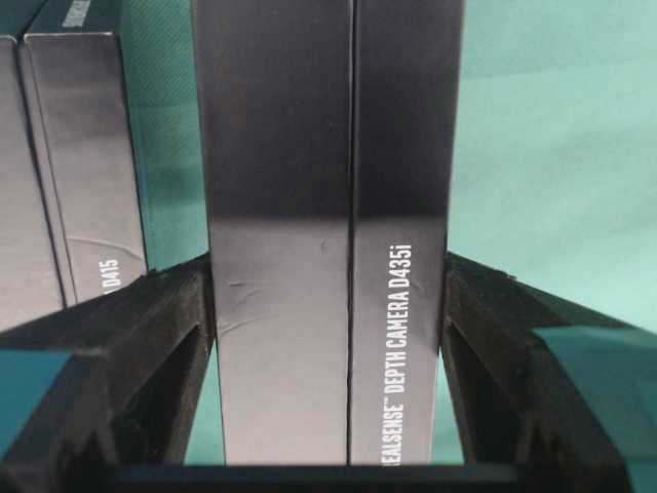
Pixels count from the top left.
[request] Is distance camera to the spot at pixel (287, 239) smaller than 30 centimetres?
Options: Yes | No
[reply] Yes
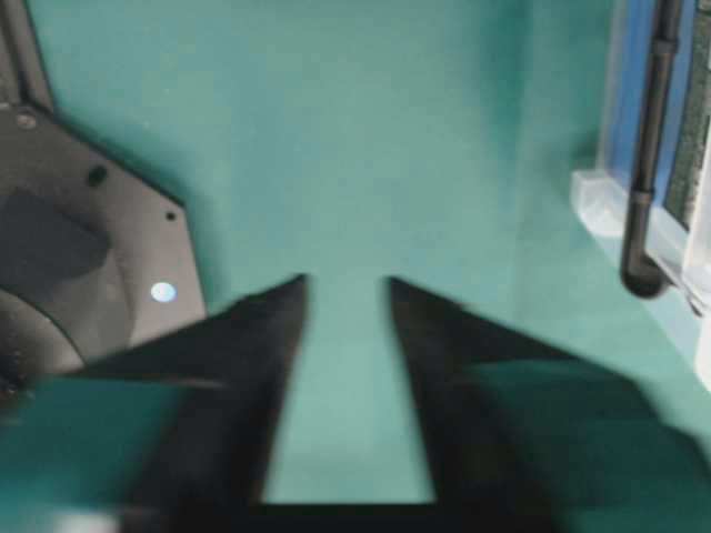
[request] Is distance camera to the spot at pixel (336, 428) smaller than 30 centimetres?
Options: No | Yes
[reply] No
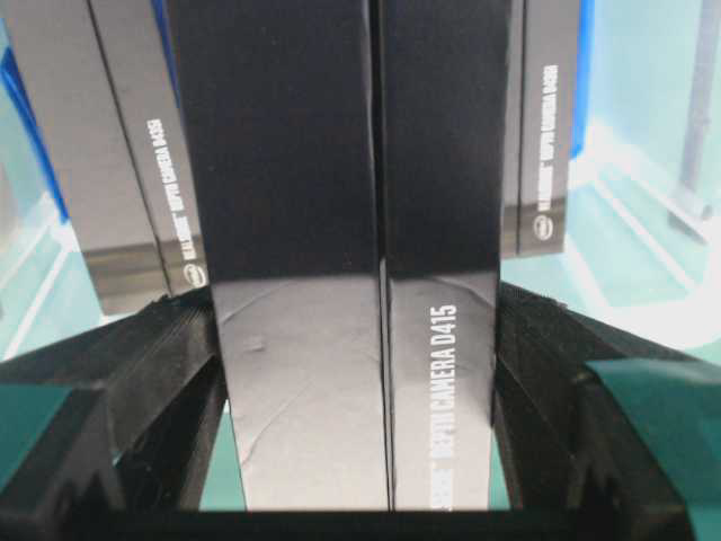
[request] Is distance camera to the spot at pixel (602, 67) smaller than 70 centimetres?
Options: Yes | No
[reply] Yes
